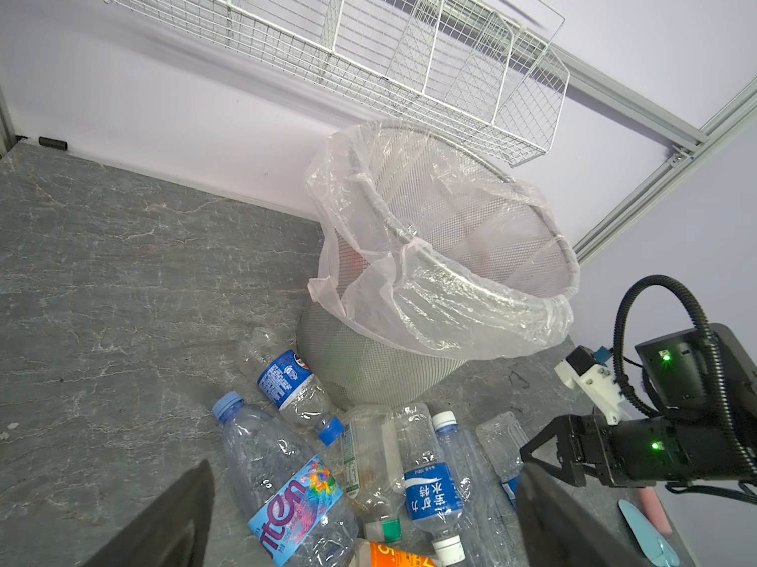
(1) In a 180-degree rotated copy of this photo, is the gripper to the left of the blue-labelled bottle located at (434, 504)? Return JSON.
Solution: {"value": "no"}
(2) In the camera view, does sliding the colourful-labelled bottle located at (267, 360) toward the blue-labelled bottle located at (434, 504) mean moving it left or right? Return JSON.
Solution: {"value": "right"}
(3) After mirroring the image top-to-bottom, on which side of the gripper, right or left, would the colourful-labelled bottle located at (267, 360) sit? Return JSON.
Solution: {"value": "left"}
